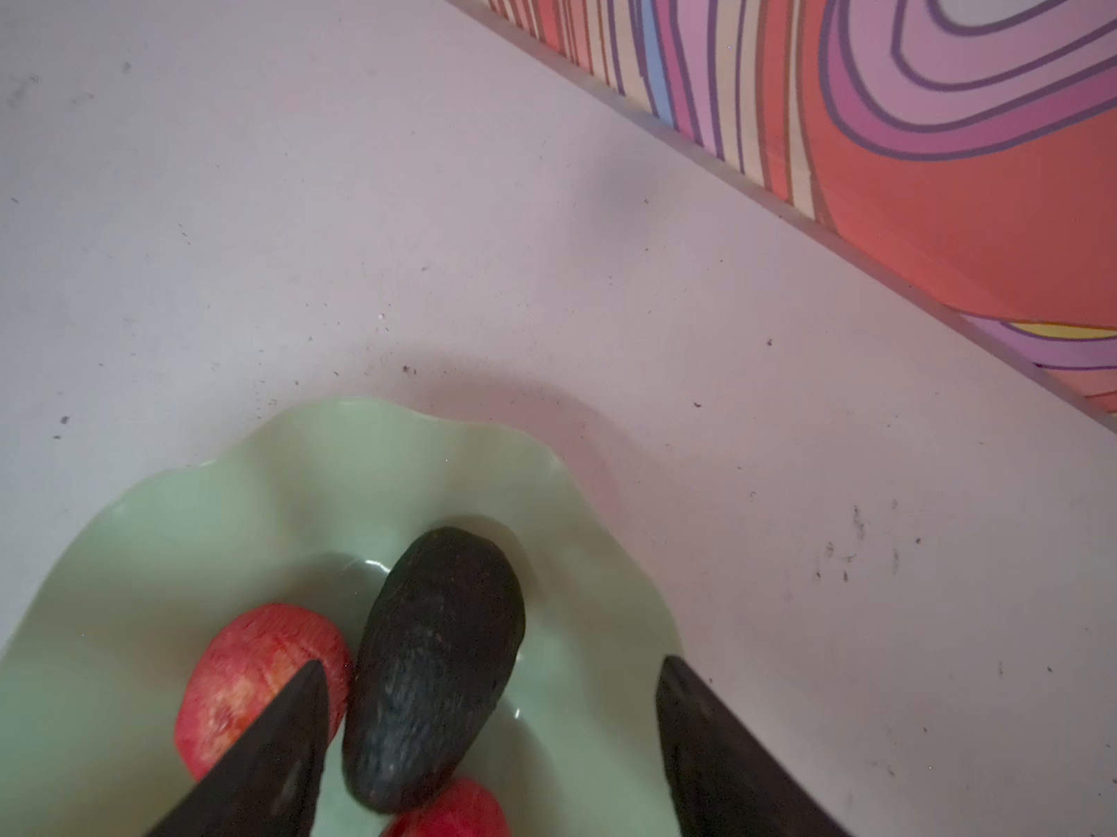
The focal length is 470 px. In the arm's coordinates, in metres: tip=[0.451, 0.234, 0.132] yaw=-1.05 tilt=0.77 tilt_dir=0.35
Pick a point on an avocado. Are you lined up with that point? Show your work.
Avocado: pixel (435, 667)
Where the gripper would land if lowered vertically: (458, 634)
Offset right in the picture ≈ -0.007 m
Offset up in the picture ≈ -0.009 m
Picture right, in the arm's axes = (cos(yaw), sin(yaw)) = (cos(-1.05), sin(-1.05)) = (0.498, -0.867)
Picture up, in the arm's axes = (-sin(yaw), cos(yaw)) = (0.867, 0.498)
Move = offset right * picture right + offset up * picture up = -0.007 * (0.498, -0.867) + (-0.009) * (0.867, 0.498) = (-0.011, 0.002) m
Target = tip + move = (0.451, 0.234) + (-0.011, 0.002) = (0.440, 0.236) m
Length of the move = sqrt((-0.011)^2 + 0.002^2) = 0.011 m
Lined up (within 0.02 m)? 0.011 < 0.02, so yes
